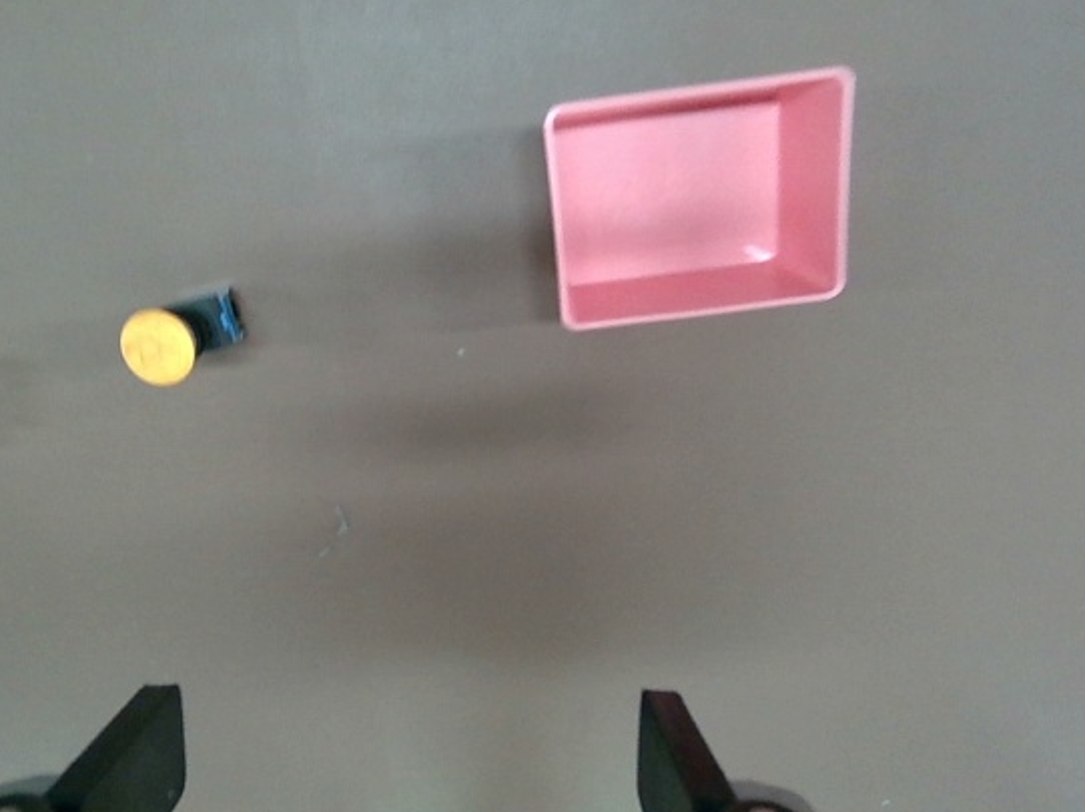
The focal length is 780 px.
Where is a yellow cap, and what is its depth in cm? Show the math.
Location: (159, 345)
Opposite edges: (130, 318), (188, 376)
Size in the image = sqrt((188 - 130)^2 + (376 - 318)^2) = 82 px
Real size ≈ 4.0 cm
Distance from the camera = focal length * real size / size in the image = 780 * 4.0 / 82 = 38.0 cm
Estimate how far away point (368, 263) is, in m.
0.457
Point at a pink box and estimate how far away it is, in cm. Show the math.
Location: (698, 199)
Opposite edges: (553, 218), (846, 181)
Size in the image = sqrt((846 - 553)^2 + (218 - 181)^2) = 295 px
Real size ≈ 15.3 cm
Distance from the camera = focal length * real size / size in the image = 780 * 15.3 / 295 = 40.5 cm
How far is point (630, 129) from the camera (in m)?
0.430
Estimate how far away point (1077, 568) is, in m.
0.536
